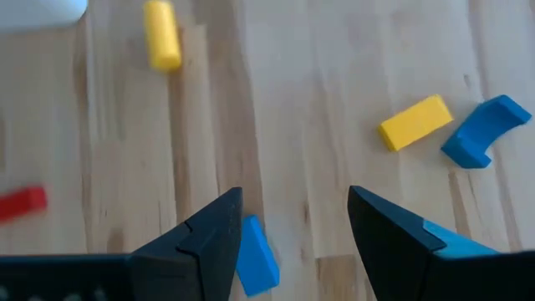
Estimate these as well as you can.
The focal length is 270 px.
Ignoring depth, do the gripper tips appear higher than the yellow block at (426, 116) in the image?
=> No
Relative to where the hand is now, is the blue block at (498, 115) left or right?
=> Right
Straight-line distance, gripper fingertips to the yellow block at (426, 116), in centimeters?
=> Approx. 19.9 centimeters
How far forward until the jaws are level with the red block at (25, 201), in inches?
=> Approx. 5.4 inches
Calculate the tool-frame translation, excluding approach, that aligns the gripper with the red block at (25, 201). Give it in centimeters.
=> Left 25.9 centimeters, then down 8.6 centimeters
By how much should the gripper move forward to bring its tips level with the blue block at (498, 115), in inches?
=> Approx. 5.5 inches
